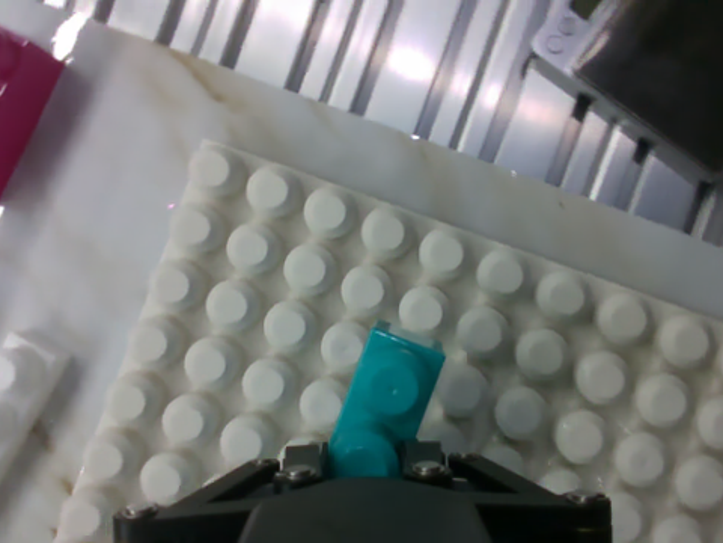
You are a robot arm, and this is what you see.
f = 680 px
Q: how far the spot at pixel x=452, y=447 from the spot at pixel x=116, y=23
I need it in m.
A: About 0.306 m.
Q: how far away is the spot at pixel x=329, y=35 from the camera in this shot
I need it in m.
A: About 0.395 m.
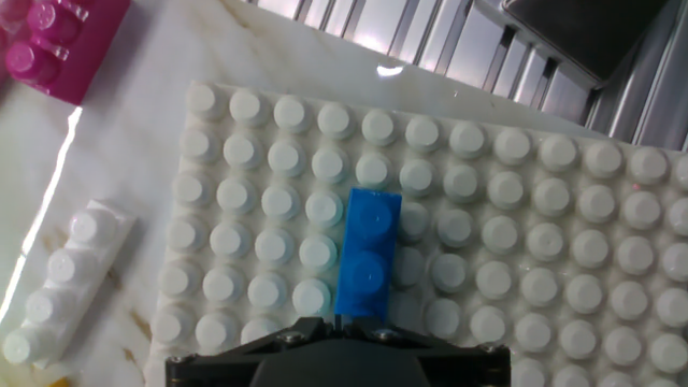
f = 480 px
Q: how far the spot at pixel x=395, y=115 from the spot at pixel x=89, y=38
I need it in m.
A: About 0.232 m.
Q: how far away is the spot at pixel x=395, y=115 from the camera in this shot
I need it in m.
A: About 0.347 m.
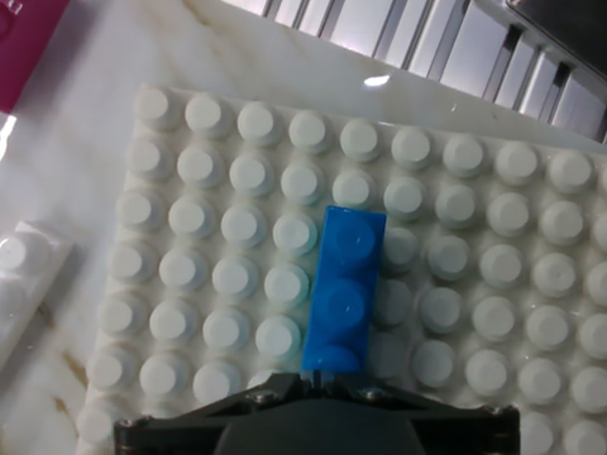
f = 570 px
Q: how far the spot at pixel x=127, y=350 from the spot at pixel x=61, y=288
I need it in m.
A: About 0.073 m.
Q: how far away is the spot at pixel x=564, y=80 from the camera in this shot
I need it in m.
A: About 0.381 m.
